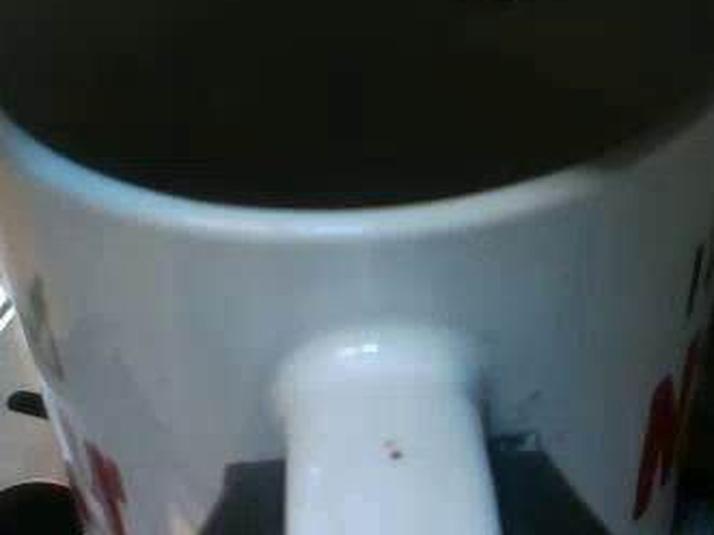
The direct distance between the surface at <680, 182> and the mug at <363, 270> works out to 31 millimetres.
The image puts the surface at <486, 309> at a depth of 111 millimetres.
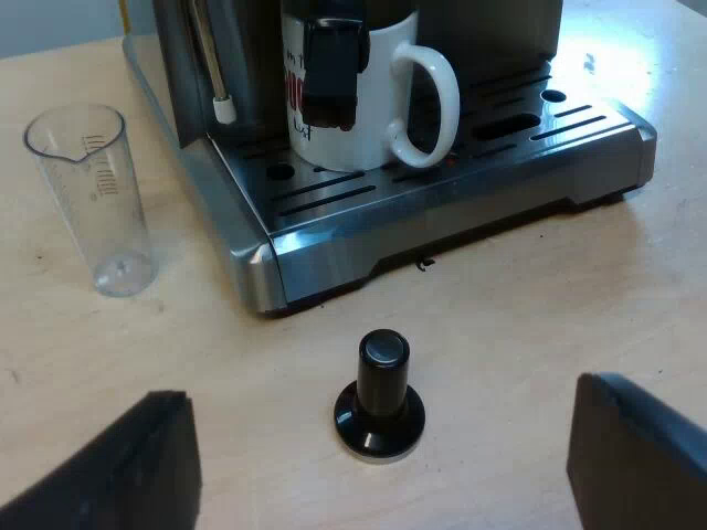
The direct distance between the surface at <461, 34> and the surface at <215, 375> works out to 304 millimetres.
The image puts the surface at <407, 318> at a depth of 422 millimetres.
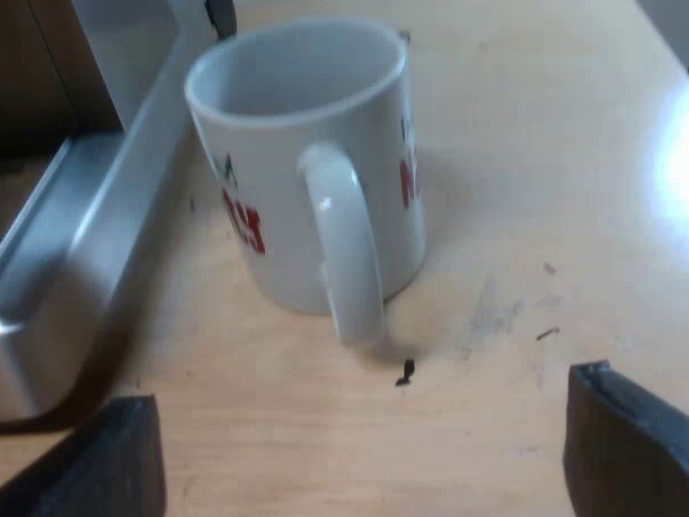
The direct distance between the bench at <572, 161> and the handle at <349, 246> works out to 174 millimetres.
The image puts the mug at <312, 161> at a depth of 228 millimetres.
